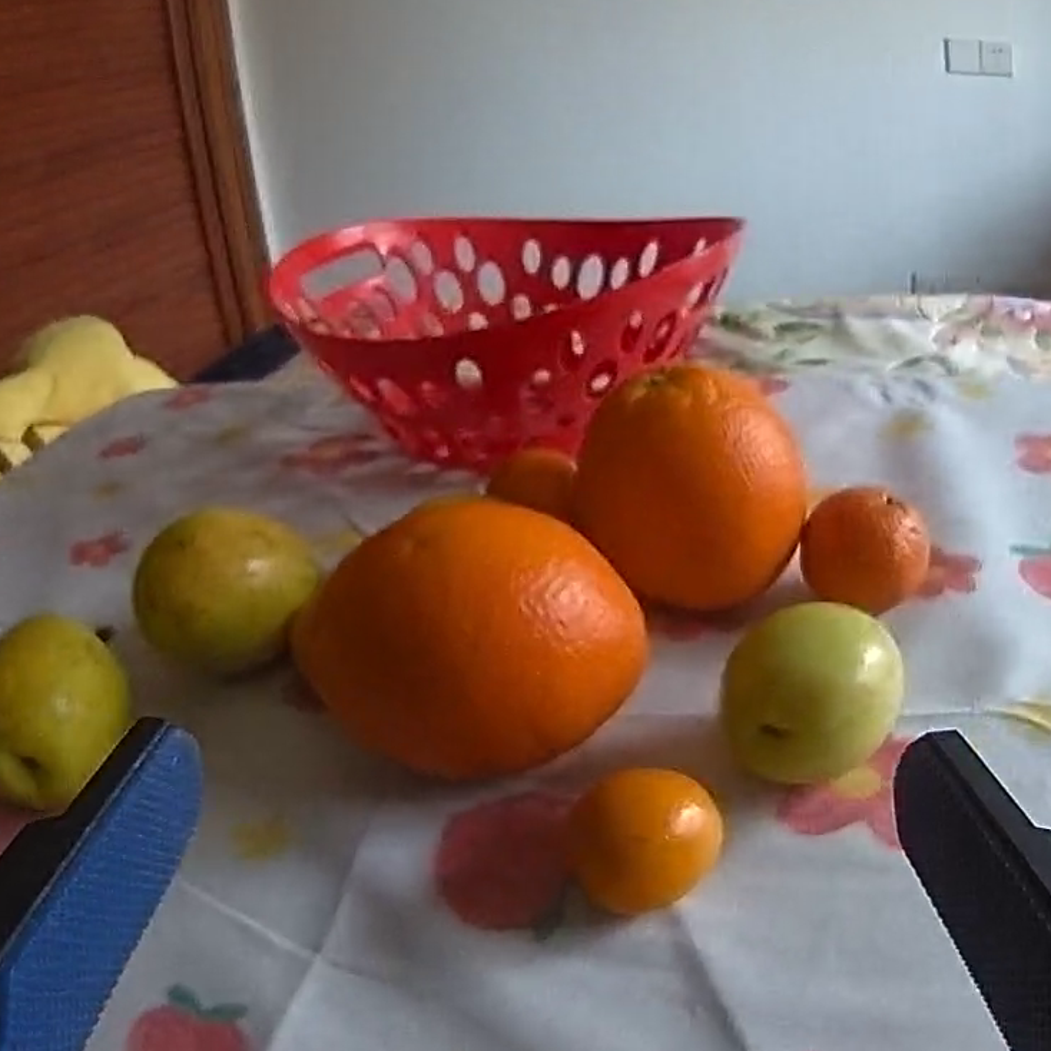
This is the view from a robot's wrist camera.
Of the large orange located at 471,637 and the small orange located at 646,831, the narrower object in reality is the small orange.
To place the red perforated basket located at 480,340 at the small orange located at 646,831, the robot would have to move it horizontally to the right in the image.
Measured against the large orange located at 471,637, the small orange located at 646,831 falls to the right in the image.
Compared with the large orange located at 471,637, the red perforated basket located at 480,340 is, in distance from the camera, farther.
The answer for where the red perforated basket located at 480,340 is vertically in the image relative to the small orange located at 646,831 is up.
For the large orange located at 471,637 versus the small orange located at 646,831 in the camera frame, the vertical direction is up.
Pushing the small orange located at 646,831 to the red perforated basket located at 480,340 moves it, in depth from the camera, farther
